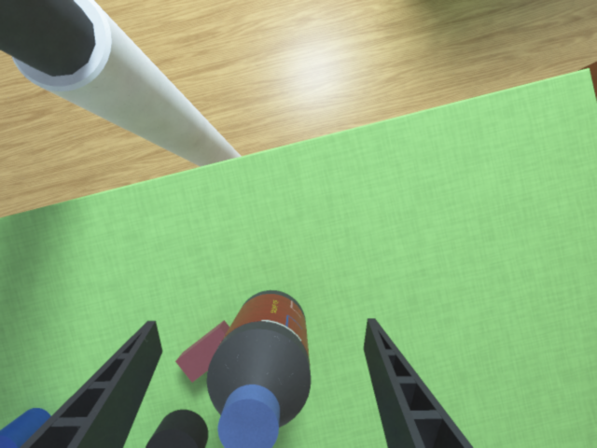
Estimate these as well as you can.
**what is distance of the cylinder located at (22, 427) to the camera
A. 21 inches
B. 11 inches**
B

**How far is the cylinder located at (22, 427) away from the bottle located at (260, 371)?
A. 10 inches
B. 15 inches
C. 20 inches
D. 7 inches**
A

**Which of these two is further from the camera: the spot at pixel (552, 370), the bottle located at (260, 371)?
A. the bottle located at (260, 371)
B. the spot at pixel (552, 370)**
B

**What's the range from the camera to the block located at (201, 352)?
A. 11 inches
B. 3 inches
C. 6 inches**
A

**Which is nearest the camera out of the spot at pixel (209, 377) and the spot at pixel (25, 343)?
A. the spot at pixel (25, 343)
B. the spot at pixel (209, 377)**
B

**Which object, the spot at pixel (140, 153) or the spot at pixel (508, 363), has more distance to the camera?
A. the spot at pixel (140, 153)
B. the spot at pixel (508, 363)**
A

